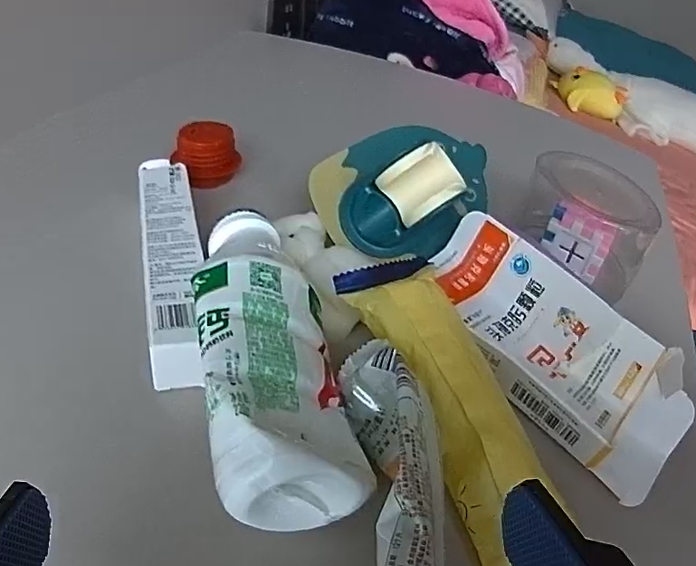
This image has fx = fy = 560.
The z-distance from the camera to the surface at (427,302) is 22.1 cm.
The camera sees the surface at (195,99) at a depth of 44.6 cm.
The difference in camera distance, the surface at (493,132) minus the surface at (263,424), is 32.2 cm.
The actual distance between the surface at (263,424) and the surface at (9,296) is close to 16.8 cm.
The estimated depth of the surface at (363,526) from the camera is 18.4 cm.
The surface at (38,475) sits 17.2 cm from the camera.
The surface at (363,526) and the surface at (38,475) sit about 12.1 cm from each other.
A string stretched from the surface at (195,99) to the surface at (427,302) would measure 32.0 cm.
